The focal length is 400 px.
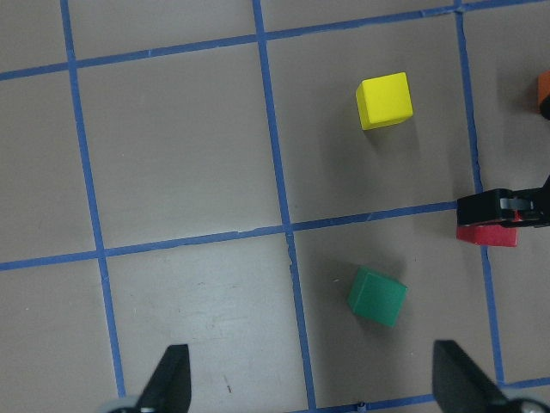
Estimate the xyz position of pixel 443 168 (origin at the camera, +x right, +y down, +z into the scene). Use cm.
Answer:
(20.6, -4.9, 49.2)

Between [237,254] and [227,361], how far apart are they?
0.138 m

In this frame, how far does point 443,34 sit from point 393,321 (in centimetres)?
34.9

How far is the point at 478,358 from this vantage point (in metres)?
0.500

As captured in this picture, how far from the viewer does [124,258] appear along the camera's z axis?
1.649 ft

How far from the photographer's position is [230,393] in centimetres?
50.7

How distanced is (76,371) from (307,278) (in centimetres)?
31.9

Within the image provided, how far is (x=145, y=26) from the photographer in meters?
0.492

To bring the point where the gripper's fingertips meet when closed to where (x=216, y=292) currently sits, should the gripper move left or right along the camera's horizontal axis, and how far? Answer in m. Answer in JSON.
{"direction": "left", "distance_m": 0.088}

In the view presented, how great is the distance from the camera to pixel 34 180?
501mm

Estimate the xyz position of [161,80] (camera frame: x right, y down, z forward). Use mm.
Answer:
(-143, -158, 494)

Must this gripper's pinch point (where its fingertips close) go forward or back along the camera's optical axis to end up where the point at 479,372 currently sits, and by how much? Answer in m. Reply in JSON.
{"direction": "back", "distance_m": 0.039}

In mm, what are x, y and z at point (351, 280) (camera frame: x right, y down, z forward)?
(93, 90, 499)

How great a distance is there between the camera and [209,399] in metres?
0.508

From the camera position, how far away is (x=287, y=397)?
19.92 inches

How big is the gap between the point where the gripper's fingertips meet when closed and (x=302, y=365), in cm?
37.2

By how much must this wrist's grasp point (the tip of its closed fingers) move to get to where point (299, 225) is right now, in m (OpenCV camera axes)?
(0.015, -0.035, 0.337)

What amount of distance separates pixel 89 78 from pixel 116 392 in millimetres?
398

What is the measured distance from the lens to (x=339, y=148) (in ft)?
1.619

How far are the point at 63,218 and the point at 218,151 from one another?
0.703 ft

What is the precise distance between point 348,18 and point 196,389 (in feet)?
1.643

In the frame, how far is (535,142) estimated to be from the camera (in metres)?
0.490
